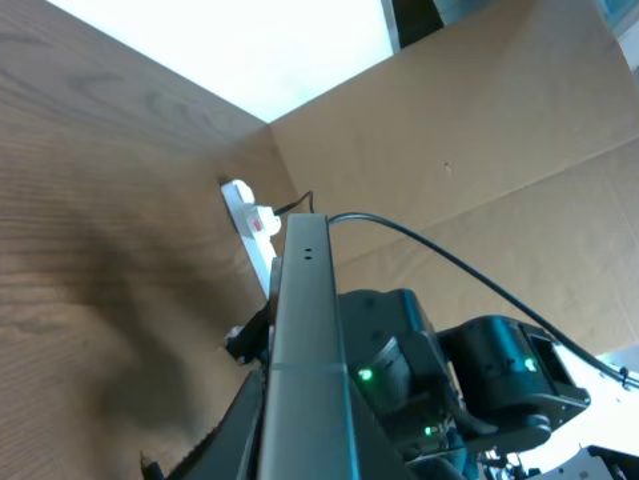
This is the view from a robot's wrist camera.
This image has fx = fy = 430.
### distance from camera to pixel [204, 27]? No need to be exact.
66 cm from the camera.

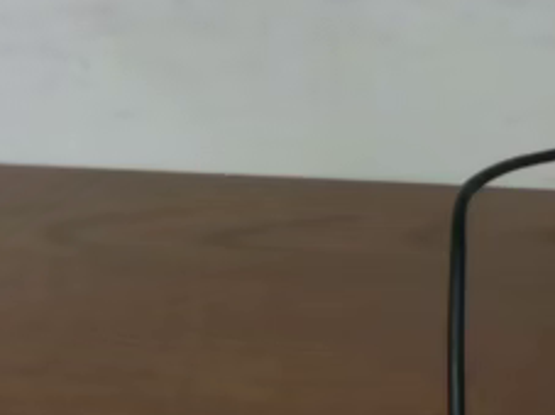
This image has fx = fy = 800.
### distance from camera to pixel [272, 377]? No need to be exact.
40 cm from the camera.

